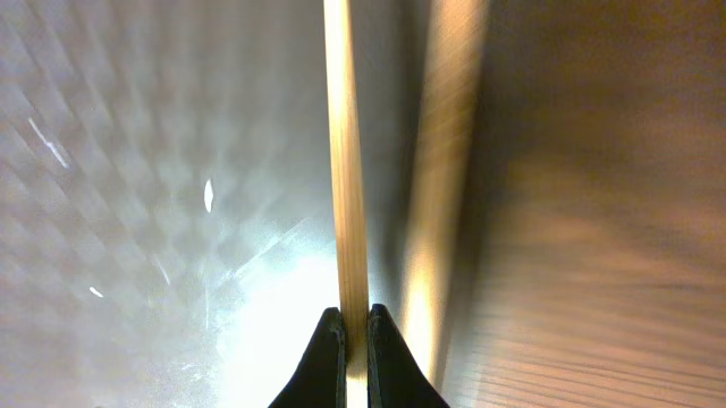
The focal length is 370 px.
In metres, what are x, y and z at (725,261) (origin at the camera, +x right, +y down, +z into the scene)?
(0.119, 0.019, 0.119)

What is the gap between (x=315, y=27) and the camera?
128 millimetres

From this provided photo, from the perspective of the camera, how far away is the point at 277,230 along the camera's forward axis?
0.455ft

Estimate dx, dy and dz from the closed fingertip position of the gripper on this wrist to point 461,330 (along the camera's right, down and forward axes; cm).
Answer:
(3.7, 1.2, 4.0)

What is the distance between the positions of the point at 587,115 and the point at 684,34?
36 millimetres

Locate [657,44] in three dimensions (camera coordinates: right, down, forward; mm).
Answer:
(94, -50, 115)

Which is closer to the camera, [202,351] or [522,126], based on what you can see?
[522,126]

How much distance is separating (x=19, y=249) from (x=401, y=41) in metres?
0.18

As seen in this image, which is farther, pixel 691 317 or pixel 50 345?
pixel 50 345

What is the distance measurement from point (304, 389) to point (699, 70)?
0.15m

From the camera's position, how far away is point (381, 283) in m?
0.14

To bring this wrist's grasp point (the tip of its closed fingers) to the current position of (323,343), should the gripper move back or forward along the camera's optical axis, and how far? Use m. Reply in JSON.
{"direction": "back", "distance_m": 0.020}

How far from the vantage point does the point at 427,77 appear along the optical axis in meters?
0.12

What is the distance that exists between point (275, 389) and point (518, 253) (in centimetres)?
10.8

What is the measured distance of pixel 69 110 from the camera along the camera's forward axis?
0.14 m

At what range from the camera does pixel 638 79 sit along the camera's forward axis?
4.59 inches

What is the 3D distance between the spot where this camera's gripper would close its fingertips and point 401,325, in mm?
46

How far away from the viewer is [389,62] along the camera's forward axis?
0.12 metres

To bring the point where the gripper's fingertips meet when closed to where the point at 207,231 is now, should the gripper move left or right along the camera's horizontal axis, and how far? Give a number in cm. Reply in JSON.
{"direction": "left", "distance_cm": 5.9}

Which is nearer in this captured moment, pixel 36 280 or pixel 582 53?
pixel 582 53

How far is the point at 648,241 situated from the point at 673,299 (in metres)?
0.02

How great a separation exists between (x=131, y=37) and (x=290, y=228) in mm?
94

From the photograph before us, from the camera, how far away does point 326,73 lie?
129mm

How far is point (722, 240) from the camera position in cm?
11.9

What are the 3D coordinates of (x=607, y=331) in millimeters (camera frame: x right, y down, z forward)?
(87, 45, 127)
